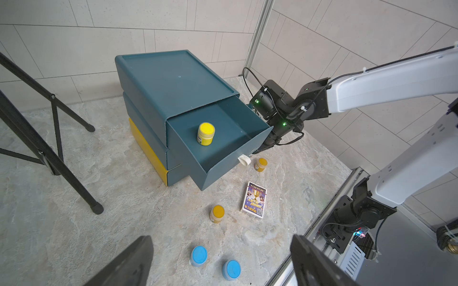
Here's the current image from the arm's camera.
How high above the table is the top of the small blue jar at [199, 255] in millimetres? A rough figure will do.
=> Its top is 34mm up.
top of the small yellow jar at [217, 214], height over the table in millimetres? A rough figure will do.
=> It reaches 33mm.
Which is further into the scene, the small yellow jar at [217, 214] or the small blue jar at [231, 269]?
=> That would be the small yellow jar.
